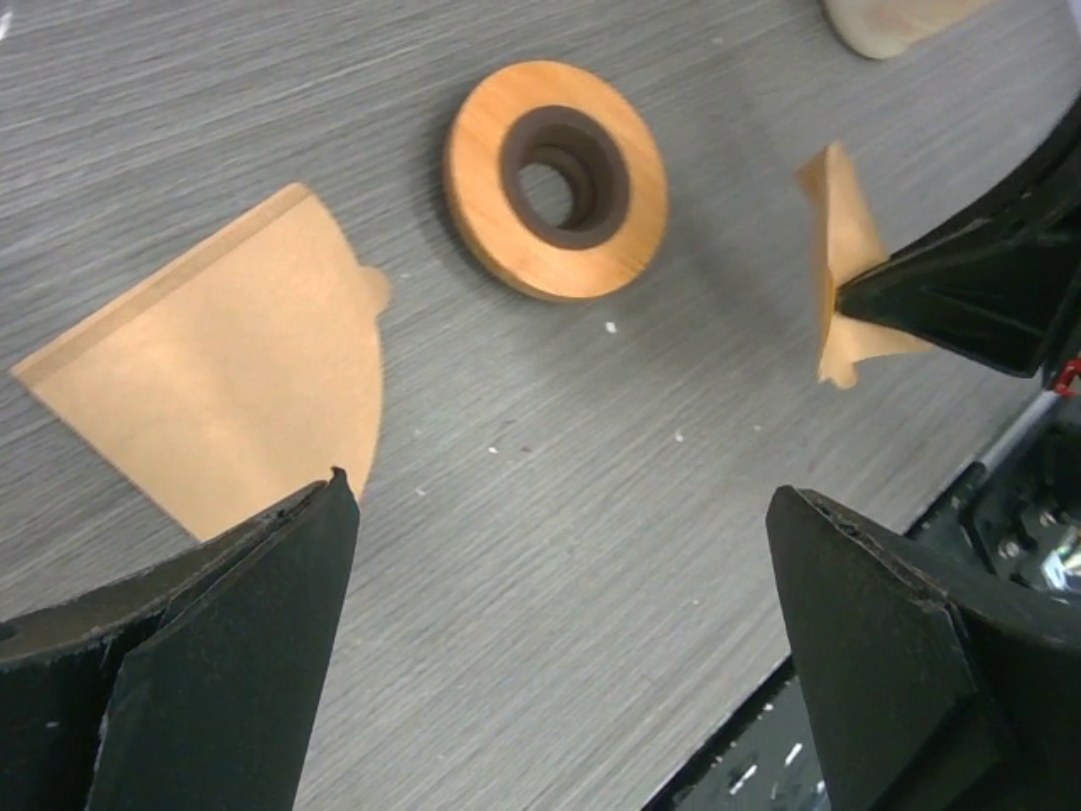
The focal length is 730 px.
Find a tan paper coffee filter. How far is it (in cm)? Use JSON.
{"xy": [215, 379], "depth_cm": 25.4}
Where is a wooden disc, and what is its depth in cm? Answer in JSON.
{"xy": [543, 117], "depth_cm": 29.9}
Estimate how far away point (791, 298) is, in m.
0.393
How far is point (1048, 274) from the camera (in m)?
0.252
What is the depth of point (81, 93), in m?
0.242
